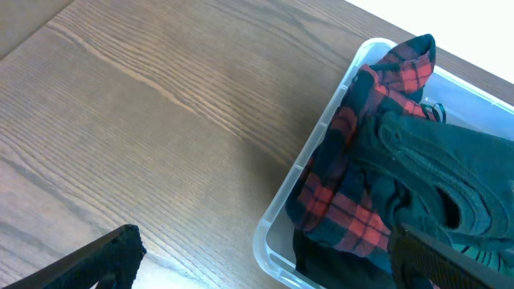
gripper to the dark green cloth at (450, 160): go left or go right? right
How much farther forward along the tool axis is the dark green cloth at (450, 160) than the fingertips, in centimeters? 11.7
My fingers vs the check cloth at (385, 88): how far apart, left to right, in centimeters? 13.3 right
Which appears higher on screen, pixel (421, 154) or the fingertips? pixel (421, 154)
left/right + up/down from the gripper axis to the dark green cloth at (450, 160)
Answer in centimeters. 16.0 right and 3.4 down
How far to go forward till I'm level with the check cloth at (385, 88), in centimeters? 19.9
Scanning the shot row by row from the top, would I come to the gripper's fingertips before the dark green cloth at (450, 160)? no
